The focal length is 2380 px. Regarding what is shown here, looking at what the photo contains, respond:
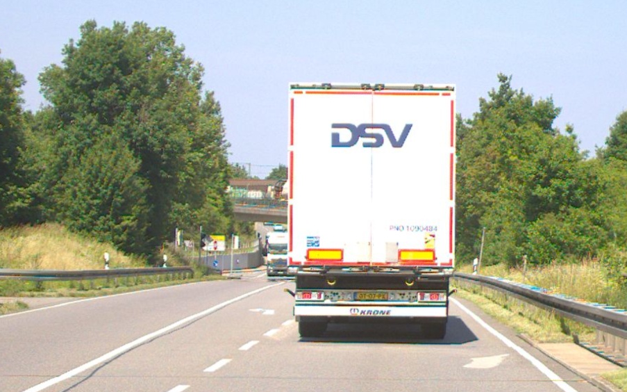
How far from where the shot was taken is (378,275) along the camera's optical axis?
128ft

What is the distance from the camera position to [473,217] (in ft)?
117

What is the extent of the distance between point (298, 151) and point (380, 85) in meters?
1.58

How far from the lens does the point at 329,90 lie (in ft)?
118

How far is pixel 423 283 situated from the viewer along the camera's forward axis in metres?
37.5

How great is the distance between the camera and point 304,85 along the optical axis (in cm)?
3566

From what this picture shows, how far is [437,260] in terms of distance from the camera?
35587mm

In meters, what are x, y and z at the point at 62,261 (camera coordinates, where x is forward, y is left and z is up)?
(69.74, 7.30, -1.90)

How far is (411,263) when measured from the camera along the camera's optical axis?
117 feet

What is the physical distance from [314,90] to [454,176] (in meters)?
2.48

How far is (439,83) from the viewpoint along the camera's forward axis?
1400 inches

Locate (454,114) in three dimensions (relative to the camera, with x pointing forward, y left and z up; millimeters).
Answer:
(35599, -2113, 1209)

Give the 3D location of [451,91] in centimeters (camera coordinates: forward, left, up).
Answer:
(3573, -208, 156)

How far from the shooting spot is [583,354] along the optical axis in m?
31.6
